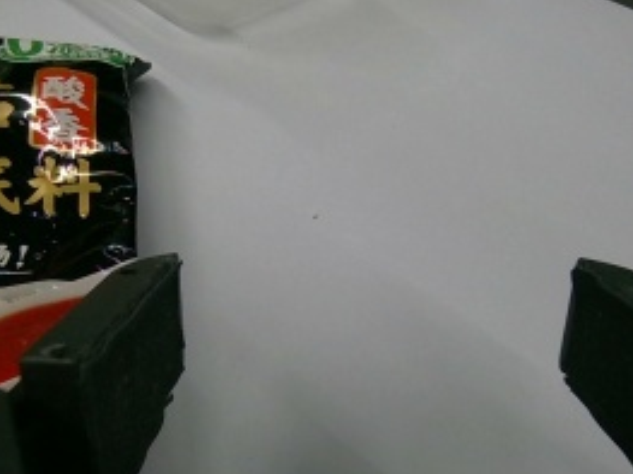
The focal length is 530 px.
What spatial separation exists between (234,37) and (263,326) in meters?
0.16

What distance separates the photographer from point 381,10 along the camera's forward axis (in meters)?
0.30

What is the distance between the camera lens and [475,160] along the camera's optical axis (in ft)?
0.73

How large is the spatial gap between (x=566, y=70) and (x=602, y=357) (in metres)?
0.25

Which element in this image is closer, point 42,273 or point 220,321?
point 42,273

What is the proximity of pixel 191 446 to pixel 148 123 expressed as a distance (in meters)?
0.13

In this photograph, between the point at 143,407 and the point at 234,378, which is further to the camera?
the point at 234,378

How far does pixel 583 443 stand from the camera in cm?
14.6

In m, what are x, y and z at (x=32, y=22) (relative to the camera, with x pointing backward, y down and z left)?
(-0.237, -0.097, 0.128)

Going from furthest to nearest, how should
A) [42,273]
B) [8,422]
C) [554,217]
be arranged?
[554,217] → [42,273] → [8,422]

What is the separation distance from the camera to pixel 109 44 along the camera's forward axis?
0.24 m

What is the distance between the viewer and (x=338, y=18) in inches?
11.23

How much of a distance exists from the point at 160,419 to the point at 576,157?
22.0 cm

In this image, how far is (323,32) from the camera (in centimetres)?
27.3

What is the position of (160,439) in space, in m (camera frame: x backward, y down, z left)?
(-0.131, 0.051, 0.039)

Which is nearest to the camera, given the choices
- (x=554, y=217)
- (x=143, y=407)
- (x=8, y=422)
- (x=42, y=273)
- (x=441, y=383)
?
(x=8, y=422)

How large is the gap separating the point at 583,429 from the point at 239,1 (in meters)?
0.24

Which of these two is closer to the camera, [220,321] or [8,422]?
[8,422]

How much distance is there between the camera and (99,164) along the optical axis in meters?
0.15

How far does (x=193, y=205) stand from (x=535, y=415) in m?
0.13

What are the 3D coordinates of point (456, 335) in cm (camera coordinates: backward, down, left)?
(-16.4, 3.1, -4.4)

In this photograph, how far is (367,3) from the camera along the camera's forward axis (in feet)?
0.99

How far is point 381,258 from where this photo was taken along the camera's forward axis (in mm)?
180
